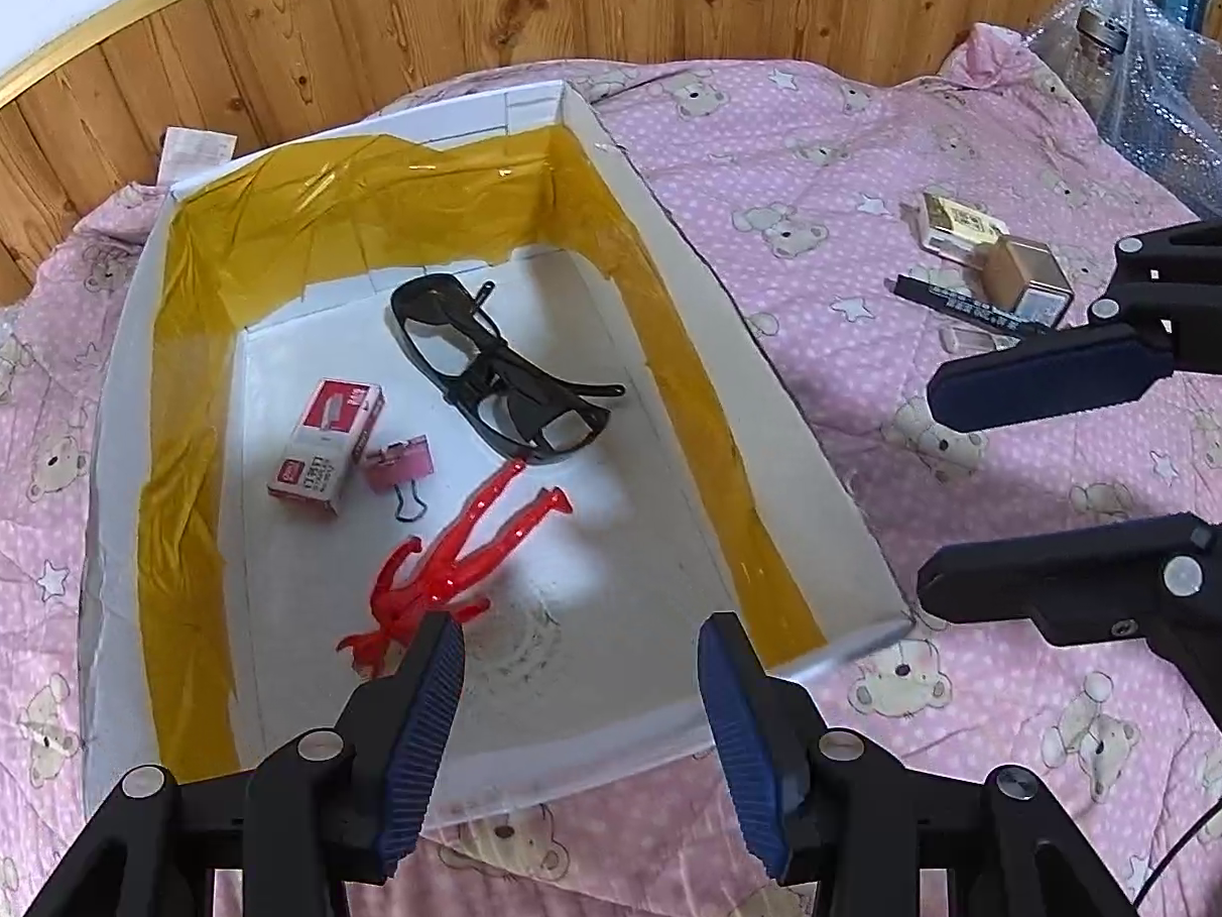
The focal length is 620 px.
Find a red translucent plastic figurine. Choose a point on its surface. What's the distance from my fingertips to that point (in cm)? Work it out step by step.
Where the fingertips would meet: pixel (578, 628), depth ≈ 13.1 cm
Red translucent plastic figurine: pixel (441, 577), depth ≈ 25.8 cm
Ahead = object depth − fingertip depth = 25.8 − 13.1 = 12.7 cm
Right of the fingertips ≈ -5.9 cm
Down from the fingertips ≈ 1.3 cm
Total distance = √(ahead² + right² + down²) = √(12.7² + (-5.9)² + 1.3²) = 14.1 cm
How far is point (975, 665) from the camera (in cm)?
23.1
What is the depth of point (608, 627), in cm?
25.6
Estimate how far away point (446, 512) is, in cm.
28.5
